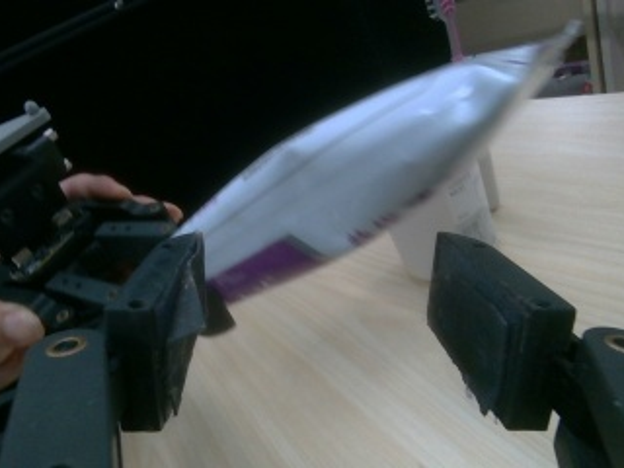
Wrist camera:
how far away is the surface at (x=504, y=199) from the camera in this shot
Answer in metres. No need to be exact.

It's about 0.37 metres away.

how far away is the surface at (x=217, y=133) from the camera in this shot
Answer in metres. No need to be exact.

It's about 0.79 metres away.

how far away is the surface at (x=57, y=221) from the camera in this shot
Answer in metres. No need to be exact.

It's about 0.20 metres away.

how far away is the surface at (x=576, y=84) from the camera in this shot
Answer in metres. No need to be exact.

It's about 1.85 metres away.

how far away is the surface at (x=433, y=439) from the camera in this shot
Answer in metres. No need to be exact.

It's about 0.22 metres away.

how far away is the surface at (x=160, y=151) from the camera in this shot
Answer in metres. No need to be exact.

It's about 0.72 metres away.

